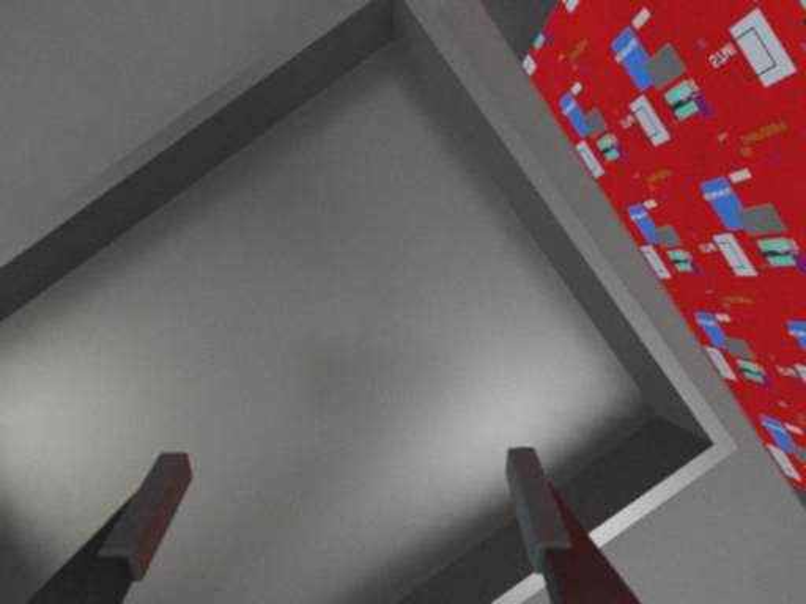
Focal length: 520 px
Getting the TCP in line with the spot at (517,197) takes 5.8 cm right and 3.3 cm up.
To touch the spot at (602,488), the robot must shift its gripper 8.9 cm right, 7.0 cm down and 6.6 cm forward.
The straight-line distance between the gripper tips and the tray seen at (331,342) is 10.9 cm.
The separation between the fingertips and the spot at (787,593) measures 23.3 cm.
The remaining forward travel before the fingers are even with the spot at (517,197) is 11.2 cm.
